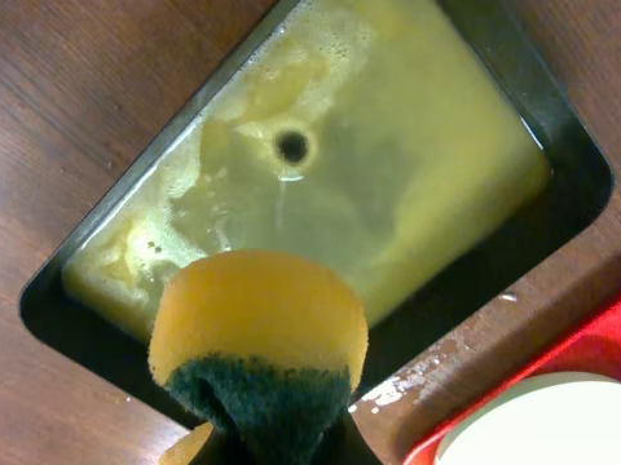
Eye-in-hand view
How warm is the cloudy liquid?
I can't tell its temperature from a photo.
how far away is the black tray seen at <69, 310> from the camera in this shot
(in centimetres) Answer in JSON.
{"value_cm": 24}
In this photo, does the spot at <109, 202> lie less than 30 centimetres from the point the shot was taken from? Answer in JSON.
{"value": true}
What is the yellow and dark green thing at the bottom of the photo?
It looks like a sponge with a dark green scouring side.
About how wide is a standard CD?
A standard CD is about 12 centimetres across.
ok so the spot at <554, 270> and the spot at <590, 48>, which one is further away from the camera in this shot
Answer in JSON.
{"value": "spot at <554, 270>"}
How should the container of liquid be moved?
Keep it level and move it slowly so the liquid doesn't spill over the sides.
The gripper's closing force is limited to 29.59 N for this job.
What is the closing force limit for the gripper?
29.59 N
